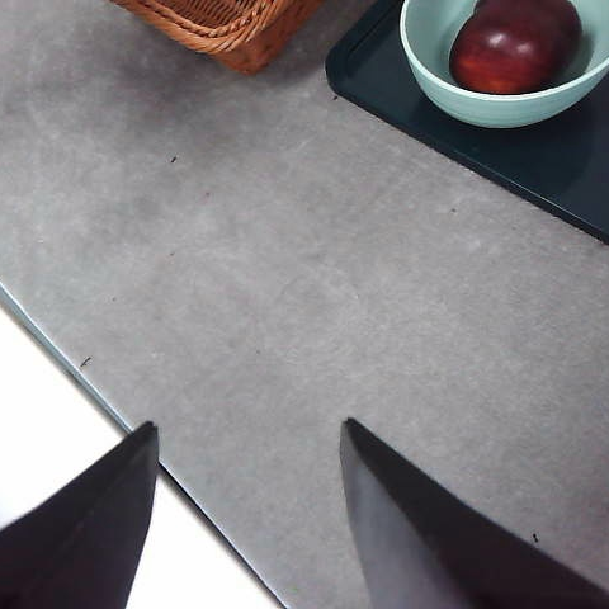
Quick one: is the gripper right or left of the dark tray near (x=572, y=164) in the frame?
Left
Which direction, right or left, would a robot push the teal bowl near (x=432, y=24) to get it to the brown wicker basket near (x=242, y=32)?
Left
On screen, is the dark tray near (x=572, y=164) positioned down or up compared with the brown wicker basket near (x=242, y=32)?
Down
